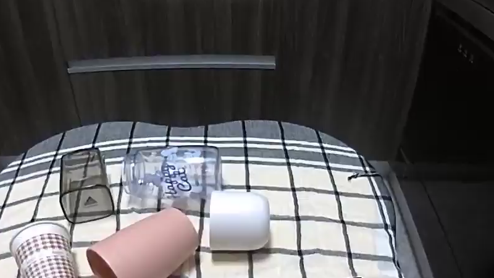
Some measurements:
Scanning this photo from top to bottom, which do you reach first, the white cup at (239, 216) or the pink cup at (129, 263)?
The white cup
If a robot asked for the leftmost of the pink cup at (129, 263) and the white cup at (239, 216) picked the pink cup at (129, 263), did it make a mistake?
No
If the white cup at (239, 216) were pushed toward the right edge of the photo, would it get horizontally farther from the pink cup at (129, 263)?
Yes
